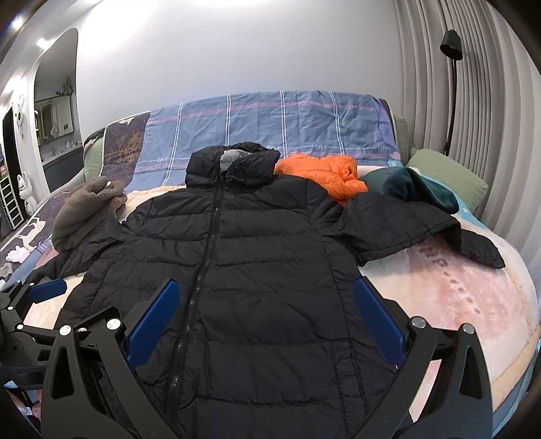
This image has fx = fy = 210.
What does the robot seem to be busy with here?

Handling or folding a jacket

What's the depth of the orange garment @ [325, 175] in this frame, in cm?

44.6

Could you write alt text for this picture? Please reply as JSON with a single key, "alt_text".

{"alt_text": "Two black and blue robot grippers in front of a long black puffer coat spread out on a bed, with other clothes bunched up behind it."}

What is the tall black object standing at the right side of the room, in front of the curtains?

A floor lamp

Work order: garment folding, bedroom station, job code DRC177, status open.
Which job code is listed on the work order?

DRC177

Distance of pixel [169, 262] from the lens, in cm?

31.9

